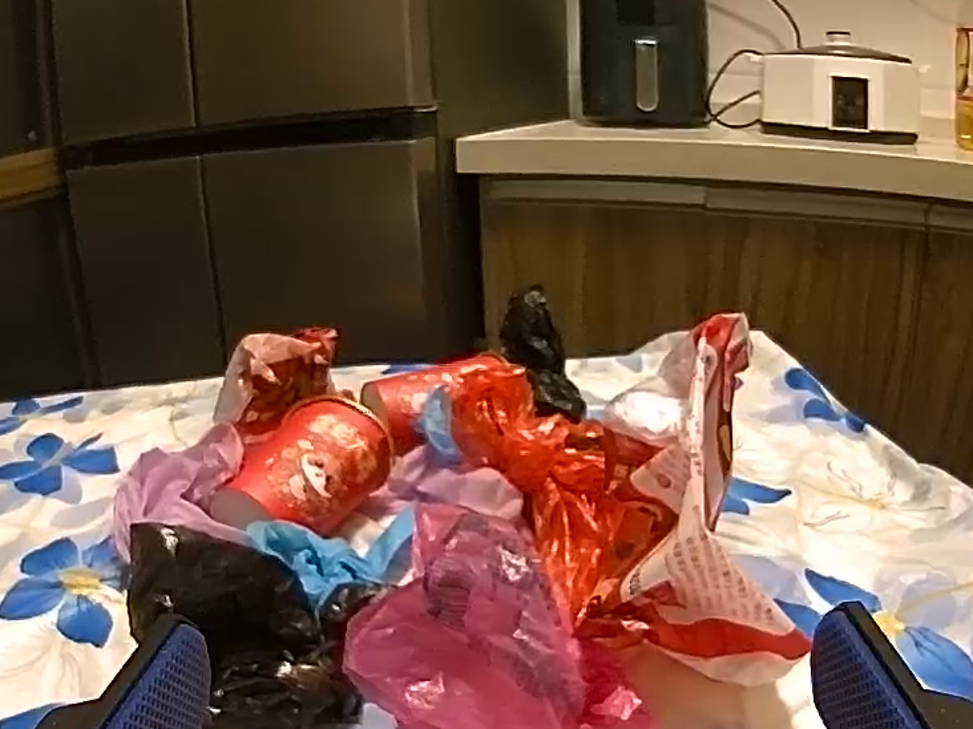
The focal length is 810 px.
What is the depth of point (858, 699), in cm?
9.5
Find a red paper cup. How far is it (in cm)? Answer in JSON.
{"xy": [310, 464], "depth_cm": 38.4}
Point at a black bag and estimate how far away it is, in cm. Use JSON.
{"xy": [243, 663], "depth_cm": 26.5}
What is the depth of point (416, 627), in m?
0.252
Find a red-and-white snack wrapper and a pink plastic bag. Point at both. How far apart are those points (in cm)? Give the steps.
Red-and-white snack wrapper: at (689, 543), depth ≈ 24.7 cm
Pink plastic bag: at (489, 663), depth ≈ 25.2 cm
Gap in the image plane ≈ 7.4 cm
Depth gap = 25.2 - 24.7 = 0.5 cm
Straight-line distance = √(gap in the image plane² + depth gap²) = √(7.4² + 0.5²) = 7.4 cm
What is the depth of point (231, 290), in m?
1.160
